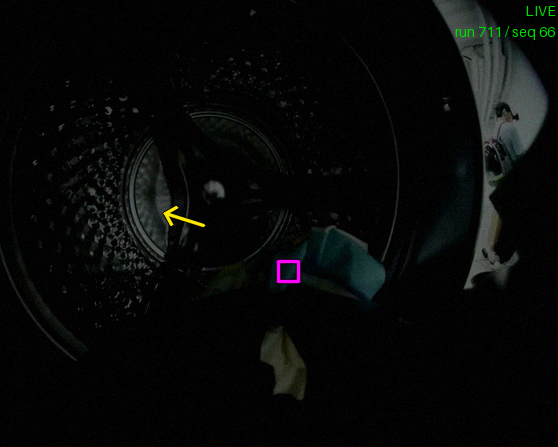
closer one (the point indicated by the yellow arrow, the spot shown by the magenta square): spot shown by the magenta square
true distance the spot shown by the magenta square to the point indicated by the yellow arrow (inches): 14.6
